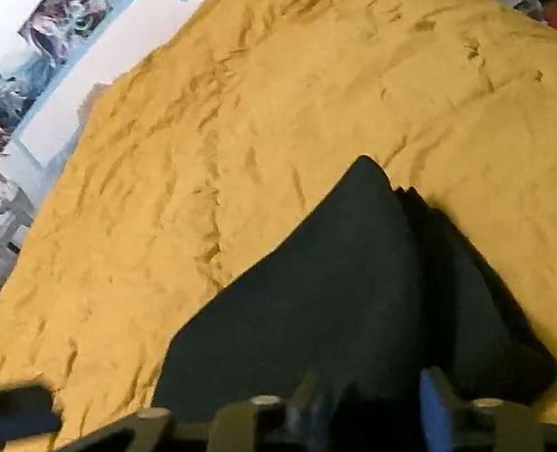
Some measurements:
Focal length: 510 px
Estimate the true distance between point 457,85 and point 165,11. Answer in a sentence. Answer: It comes to 6 ft.
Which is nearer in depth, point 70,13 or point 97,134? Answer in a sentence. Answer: Point 97,134 is nearer.
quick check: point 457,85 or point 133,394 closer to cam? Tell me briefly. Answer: Looks like point 457,85.
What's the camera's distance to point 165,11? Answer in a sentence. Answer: Its depth is about 6 ft.
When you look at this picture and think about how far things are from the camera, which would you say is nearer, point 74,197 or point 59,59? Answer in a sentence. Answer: Point 74,197 is the nearer one.
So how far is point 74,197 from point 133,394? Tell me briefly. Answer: About 4 ft.
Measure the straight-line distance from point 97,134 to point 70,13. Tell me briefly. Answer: Roughly 2 ft in a straight line.
